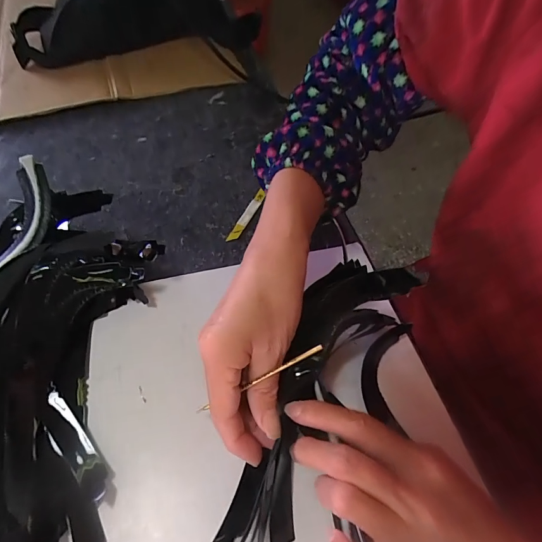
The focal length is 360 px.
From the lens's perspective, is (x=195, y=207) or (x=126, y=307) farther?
(x=195, y=207)

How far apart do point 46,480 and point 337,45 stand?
0.397 m

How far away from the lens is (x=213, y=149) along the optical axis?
437mm

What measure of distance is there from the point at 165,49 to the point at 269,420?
23.57 inches

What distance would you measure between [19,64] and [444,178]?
148.2 centimetres

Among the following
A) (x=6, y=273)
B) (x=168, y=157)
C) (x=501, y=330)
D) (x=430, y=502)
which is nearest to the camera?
(x=430, y=502)

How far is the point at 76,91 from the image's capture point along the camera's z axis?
1.708 ft

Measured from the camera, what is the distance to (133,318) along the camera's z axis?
0.298 metres

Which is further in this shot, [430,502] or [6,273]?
[6,273]

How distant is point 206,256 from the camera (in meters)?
0.340

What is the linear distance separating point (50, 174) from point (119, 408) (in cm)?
29.4

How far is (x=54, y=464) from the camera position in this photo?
221 mm

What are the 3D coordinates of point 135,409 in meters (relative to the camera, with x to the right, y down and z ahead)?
(-0.104, 0.105, 0.255)

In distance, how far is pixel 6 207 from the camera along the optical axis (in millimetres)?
368

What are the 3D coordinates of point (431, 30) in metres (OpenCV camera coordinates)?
(0.104, -0.157, 0.258)

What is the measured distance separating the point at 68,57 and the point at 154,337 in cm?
49.4

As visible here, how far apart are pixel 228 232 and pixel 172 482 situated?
0.226 m

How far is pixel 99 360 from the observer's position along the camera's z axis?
0.897ft

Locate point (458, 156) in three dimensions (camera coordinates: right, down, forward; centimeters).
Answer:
(76.0, -46.2, 156.7)

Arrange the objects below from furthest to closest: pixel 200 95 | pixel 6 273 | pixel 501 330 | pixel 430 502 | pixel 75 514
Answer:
1. pixel 200 95
2. pixel 501 330
3. pixel 6 273
4. pixel 75 514
5. pixel 430 502

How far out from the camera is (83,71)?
1.748ft

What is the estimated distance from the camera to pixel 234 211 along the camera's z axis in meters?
0.376

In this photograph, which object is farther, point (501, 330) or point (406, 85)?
point (501, 330)
